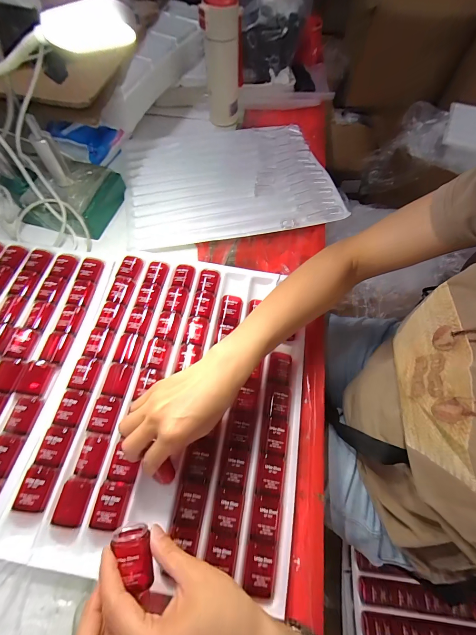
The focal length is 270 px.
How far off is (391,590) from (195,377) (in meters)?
0.520

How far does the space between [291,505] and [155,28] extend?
0.897 metres

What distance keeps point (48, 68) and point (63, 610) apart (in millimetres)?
586

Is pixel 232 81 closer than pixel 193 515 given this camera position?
No

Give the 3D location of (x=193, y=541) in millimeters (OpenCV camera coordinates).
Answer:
(-46, 227, 278)

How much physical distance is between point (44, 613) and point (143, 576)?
5.51 inches

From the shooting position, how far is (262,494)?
0.970ft

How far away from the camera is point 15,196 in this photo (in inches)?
19.02

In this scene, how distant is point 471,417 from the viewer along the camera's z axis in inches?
8.27

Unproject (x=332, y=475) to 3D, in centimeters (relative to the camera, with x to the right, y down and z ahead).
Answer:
(12.7, 21.1, 36.7)

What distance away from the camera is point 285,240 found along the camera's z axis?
486 millimetres

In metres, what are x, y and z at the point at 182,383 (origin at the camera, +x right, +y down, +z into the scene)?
(-0.054, 0.065, 0.267)

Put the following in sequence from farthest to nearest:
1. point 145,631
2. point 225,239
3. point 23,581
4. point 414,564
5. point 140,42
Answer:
point 140,42
point 225,239
point 414,564
point 23,581
point 145,631

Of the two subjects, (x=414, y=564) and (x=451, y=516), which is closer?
(x=451, y=516)

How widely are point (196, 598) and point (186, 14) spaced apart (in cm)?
102.7

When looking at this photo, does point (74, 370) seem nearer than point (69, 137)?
Yes

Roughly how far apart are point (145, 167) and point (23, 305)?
0.354 metres

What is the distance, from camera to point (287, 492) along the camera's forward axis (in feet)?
1.001

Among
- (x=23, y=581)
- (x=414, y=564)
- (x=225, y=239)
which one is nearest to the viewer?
(x=23, y=581)

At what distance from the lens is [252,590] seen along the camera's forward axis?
261 mm

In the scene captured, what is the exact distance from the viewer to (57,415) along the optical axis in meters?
0.328

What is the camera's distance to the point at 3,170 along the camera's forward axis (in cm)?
45.7

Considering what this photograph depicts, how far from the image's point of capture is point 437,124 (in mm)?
919
